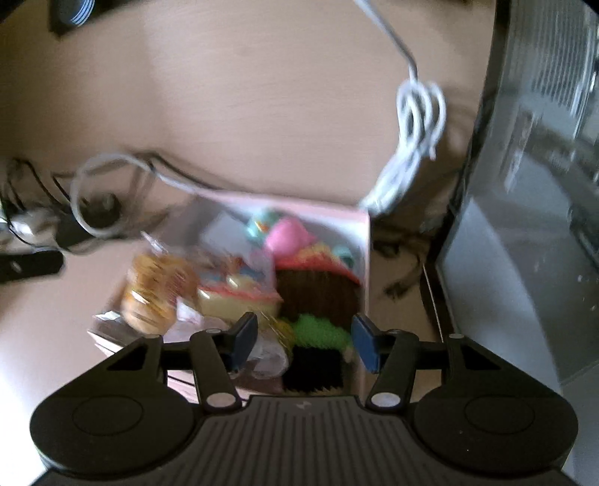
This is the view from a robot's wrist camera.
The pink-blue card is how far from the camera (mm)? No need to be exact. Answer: I can't spot any pink-blue card.
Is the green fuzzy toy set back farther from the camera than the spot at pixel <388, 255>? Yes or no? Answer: no
